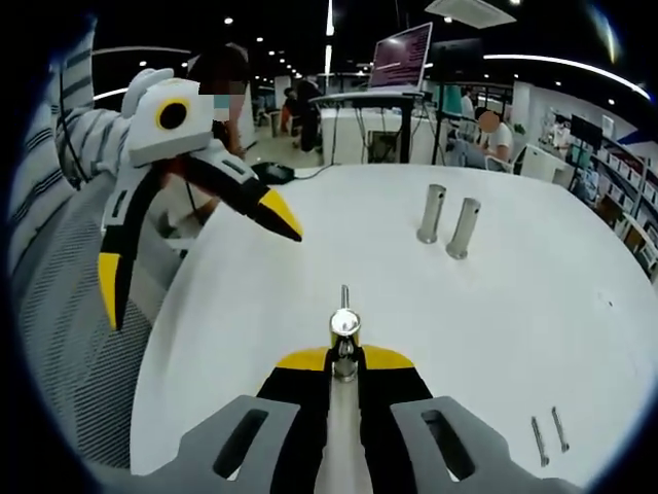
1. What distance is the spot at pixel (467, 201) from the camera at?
18.2cm
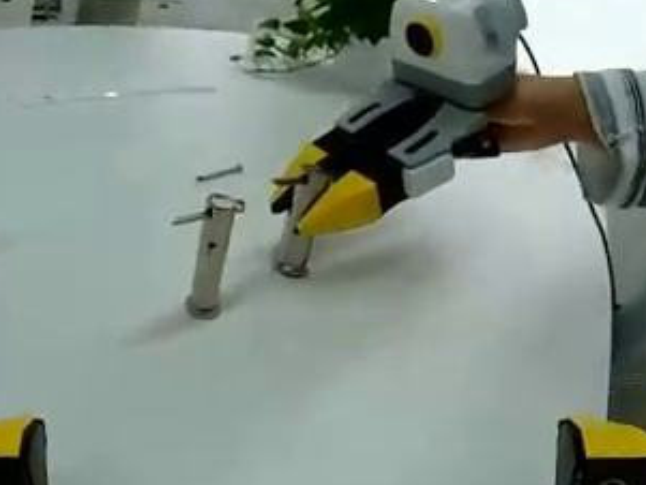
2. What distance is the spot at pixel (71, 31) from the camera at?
82.0cm
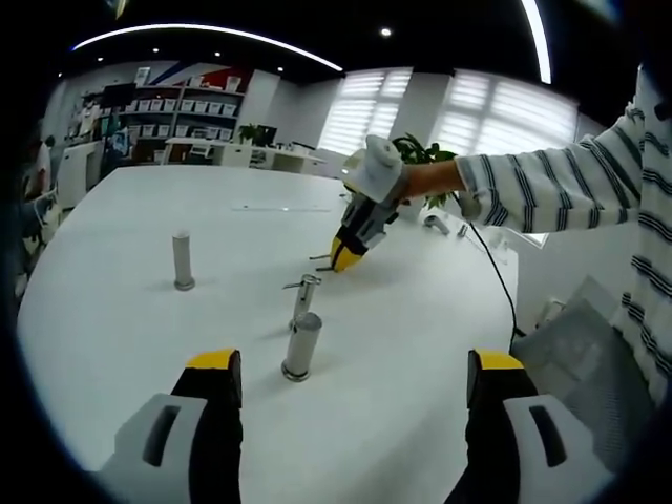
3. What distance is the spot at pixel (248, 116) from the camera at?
389.2cm
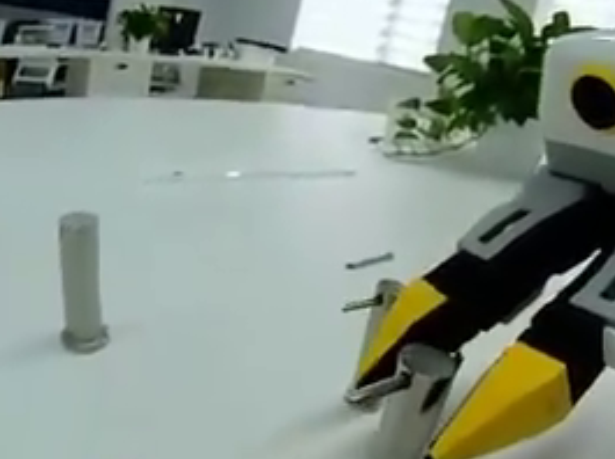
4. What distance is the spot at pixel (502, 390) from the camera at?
13.5cm
